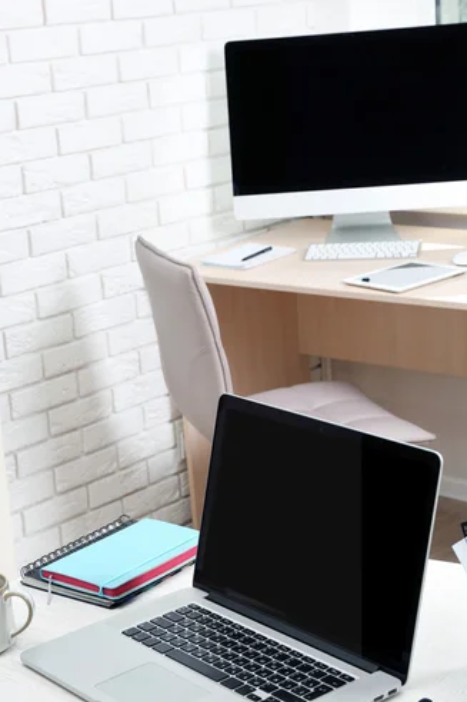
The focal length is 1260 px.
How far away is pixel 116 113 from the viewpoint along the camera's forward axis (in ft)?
10.0

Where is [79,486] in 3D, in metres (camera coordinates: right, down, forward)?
(-0.38, 0.34, 3.12)

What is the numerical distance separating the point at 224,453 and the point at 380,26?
2369 mm

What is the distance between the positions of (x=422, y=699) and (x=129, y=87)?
6.89ft

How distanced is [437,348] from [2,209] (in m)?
1.24

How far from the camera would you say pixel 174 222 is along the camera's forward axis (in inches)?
129

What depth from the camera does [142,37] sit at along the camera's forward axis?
3.09 m

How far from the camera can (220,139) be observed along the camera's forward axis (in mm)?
3371

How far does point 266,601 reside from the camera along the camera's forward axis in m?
1.45

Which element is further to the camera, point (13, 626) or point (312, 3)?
point (312, 3)

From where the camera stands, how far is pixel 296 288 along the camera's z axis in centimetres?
289

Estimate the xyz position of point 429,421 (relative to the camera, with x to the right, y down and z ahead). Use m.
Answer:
(0.57, 0.20, 3.67)

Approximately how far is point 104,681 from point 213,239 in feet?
7.10

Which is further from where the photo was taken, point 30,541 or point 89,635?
point 30,541

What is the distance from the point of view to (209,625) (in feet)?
4.79

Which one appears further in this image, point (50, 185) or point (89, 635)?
point (50, 185)

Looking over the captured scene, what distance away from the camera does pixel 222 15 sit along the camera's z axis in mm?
3314

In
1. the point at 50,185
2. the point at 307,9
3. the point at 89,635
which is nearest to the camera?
the point at 89,635

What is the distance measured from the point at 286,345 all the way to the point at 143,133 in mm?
801

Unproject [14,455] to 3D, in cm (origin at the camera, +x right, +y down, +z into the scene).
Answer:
(-51, 24, 294)

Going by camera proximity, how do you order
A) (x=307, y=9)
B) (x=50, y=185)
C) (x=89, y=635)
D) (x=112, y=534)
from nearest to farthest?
(x=89, y=635), (x=112, y=534), (x=50, y=185), (x=307, y=9)

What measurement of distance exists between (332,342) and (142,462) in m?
0.69

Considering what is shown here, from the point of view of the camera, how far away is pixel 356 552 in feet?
4.46
